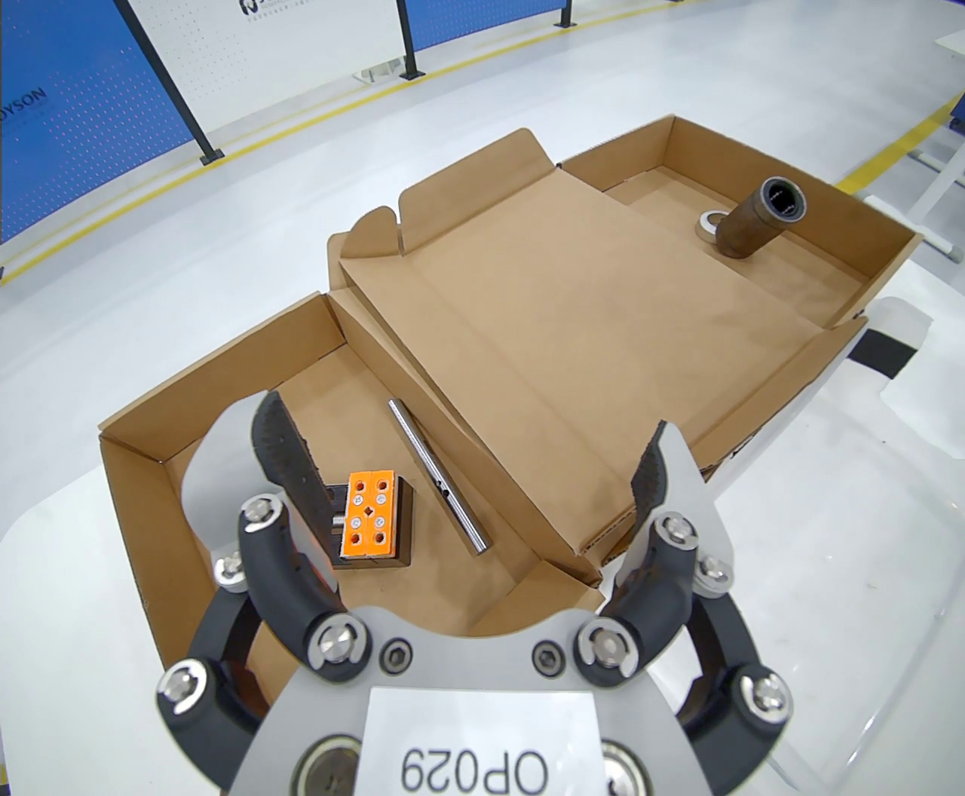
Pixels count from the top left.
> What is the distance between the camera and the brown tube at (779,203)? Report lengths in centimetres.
35.3 cm
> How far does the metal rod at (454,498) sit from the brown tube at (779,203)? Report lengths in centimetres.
44.3 cm
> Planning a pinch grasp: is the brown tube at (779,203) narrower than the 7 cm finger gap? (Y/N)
Y
